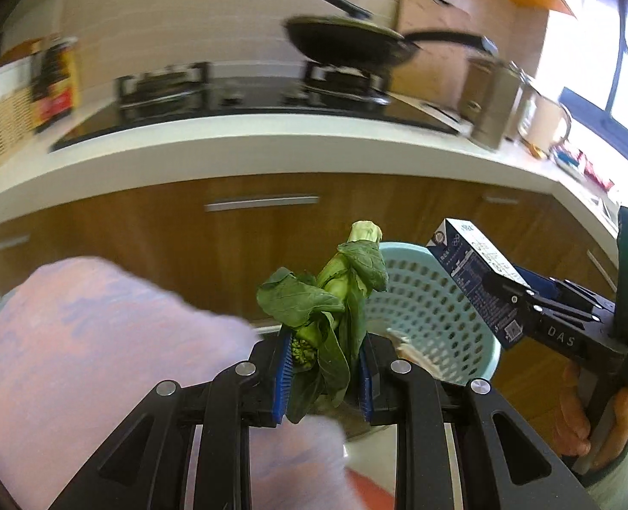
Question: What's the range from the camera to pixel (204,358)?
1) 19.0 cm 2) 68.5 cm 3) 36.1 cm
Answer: 1)

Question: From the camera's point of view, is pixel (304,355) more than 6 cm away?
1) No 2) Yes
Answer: 2)

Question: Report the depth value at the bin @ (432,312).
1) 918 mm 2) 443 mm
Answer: 2)

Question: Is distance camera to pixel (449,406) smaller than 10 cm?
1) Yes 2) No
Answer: 1)

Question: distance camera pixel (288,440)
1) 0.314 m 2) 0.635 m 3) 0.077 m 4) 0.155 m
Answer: 4)

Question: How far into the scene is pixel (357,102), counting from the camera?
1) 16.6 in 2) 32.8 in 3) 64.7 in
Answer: 1)

